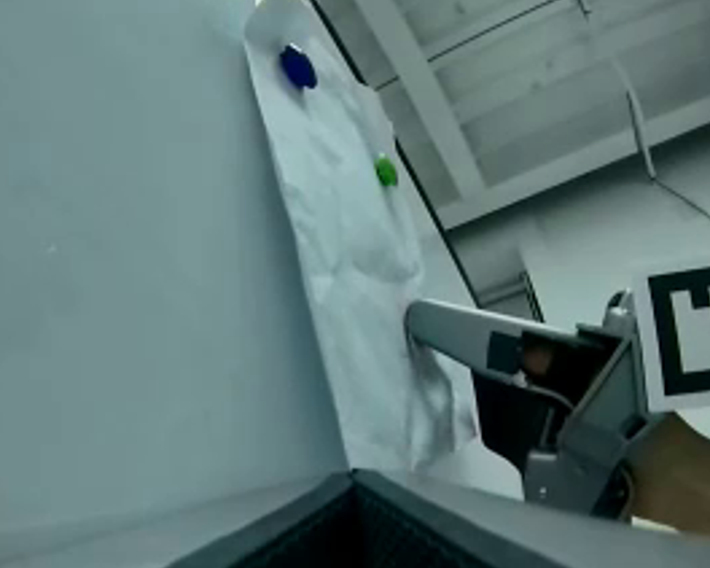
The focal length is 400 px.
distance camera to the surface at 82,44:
0.096 m.
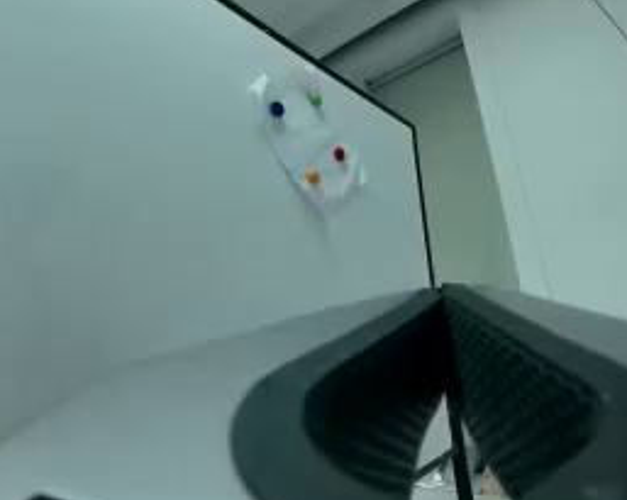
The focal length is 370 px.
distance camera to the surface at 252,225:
0.647 m.
